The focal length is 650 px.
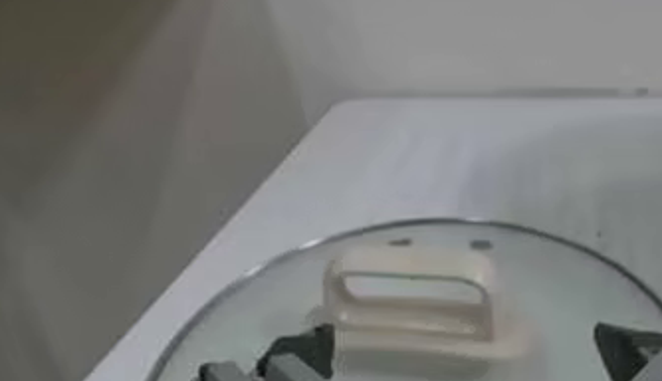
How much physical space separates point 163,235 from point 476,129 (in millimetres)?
480

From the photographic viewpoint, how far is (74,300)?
1.015 m

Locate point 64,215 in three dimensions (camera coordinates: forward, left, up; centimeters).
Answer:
(94.5, 35.4, -3.3)

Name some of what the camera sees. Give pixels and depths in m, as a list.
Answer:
- white handle (411, 302): 0.324 m

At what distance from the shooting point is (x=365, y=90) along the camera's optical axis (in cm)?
72.4

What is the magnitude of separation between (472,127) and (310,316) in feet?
0.972

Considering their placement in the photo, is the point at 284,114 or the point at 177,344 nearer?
the point at 177,344

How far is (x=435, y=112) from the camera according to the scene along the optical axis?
2.154 feet

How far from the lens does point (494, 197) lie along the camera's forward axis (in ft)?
1.594

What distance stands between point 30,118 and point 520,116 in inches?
24.46

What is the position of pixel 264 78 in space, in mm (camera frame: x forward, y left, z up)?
(757, 72, 127)

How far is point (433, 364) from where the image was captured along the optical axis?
33.4 centimetres

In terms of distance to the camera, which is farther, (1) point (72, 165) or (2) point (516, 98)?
(1) point (72, 165)

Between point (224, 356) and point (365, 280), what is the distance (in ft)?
0.314

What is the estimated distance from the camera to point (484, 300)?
0.297m

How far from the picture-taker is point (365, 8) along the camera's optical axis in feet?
2.247

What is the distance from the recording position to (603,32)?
61.3cm
